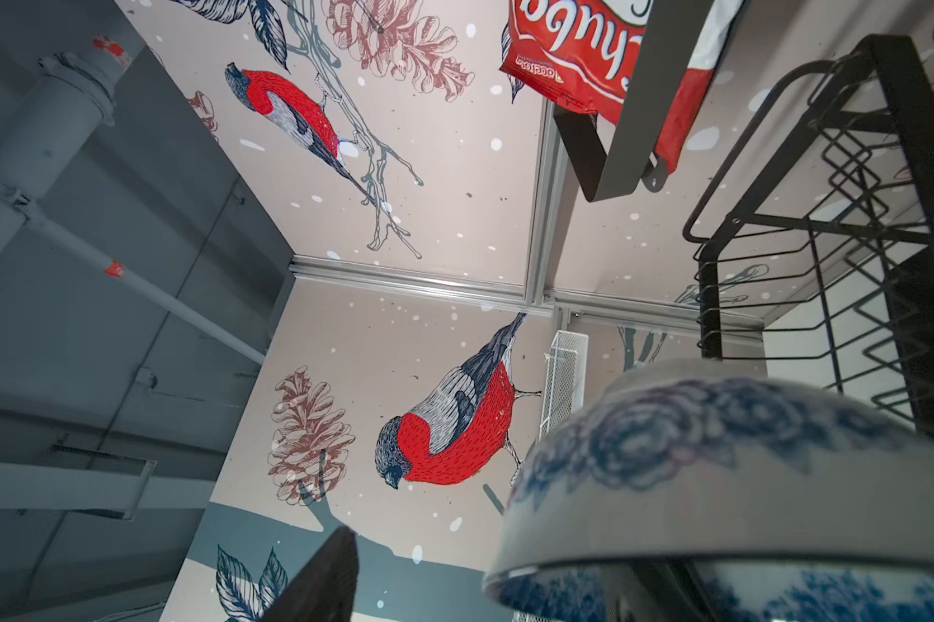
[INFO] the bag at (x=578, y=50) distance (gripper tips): 0.32 m.
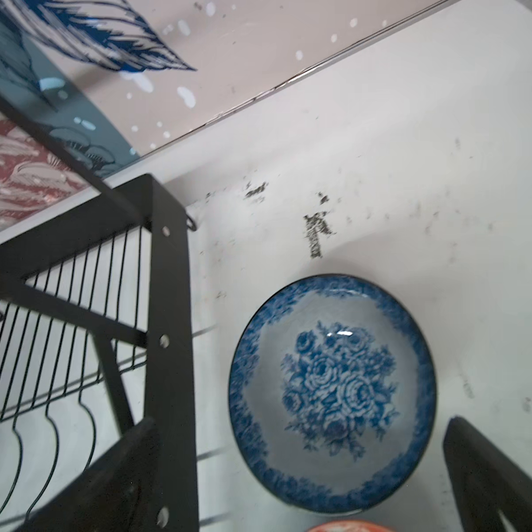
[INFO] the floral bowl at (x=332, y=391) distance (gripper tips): 0.13 m.
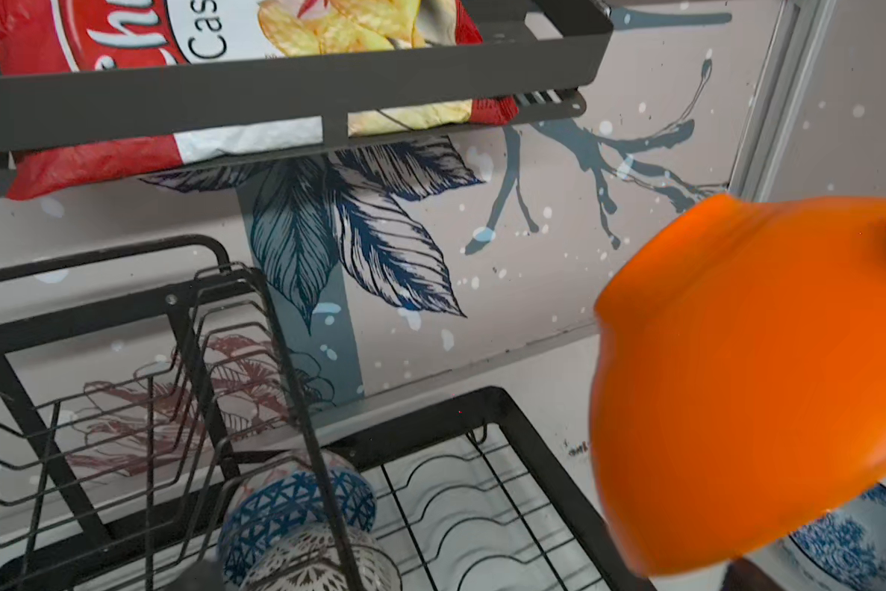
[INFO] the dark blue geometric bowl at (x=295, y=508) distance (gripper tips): 0.29 m.
